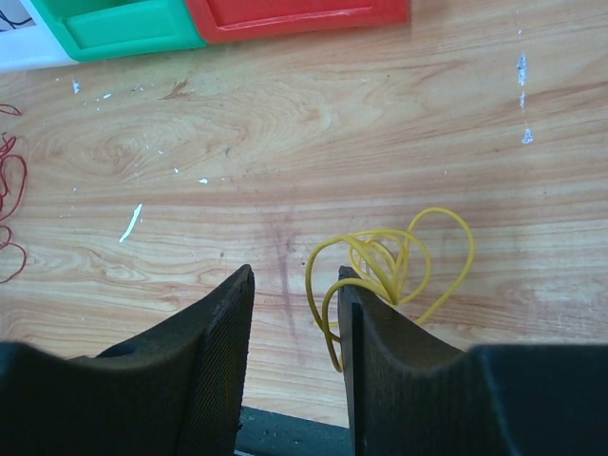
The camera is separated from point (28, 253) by 14 in.
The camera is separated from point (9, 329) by 14 in.
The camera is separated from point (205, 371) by 3 in.
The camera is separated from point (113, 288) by 12 in.
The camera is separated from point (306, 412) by 9 in.
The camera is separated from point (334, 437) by 9 in.
